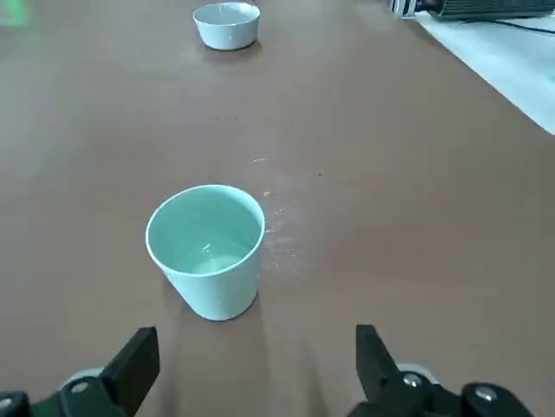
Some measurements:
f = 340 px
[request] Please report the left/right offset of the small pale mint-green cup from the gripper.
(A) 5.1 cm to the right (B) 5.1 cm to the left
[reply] B
